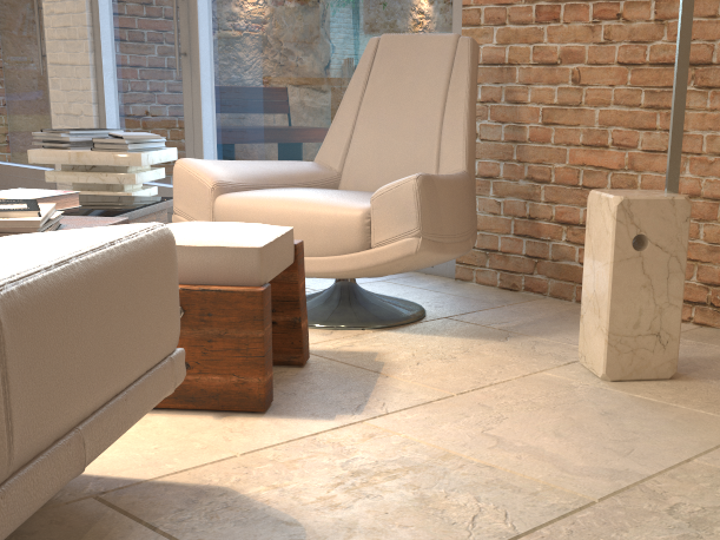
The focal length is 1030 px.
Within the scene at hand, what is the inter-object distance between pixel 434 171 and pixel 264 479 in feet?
6.42

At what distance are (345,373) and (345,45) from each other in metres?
2.41

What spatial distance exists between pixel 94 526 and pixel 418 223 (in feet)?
5.16

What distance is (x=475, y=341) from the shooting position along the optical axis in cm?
332

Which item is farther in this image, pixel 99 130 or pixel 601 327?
pixel 99 130

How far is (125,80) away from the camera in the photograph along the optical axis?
6397 mm

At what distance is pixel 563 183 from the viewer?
3.96 meters

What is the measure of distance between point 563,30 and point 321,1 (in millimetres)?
1512

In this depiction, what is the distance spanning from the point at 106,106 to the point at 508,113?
317 cm

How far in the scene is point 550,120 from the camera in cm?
398

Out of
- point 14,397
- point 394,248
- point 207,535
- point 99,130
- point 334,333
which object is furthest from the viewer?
point 99,130

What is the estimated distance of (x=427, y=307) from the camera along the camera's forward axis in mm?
3870

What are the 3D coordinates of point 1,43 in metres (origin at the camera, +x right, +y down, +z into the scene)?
(-2.43, -1.52, 7.52)

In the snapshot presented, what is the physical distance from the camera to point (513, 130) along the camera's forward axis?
4118mm

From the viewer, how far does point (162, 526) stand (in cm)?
186

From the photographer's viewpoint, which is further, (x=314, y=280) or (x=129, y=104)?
(x=129, y=104)

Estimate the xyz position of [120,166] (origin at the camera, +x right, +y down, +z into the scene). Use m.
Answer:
(-1.03, -0.44, 4.68)

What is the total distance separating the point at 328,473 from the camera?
213 cm

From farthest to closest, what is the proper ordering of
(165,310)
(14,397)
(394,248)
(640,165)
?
1. (640,165)
2. (394,248)
3. (165,310)
4. (14,397)

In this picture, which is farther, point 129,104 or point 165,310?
point 129,104

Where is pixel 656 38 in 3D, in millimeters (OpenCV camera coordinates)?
(1032, -798, 3605)

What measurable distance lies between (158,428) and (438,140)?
5.96ft

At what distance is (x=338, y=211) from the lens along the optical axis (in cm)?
329
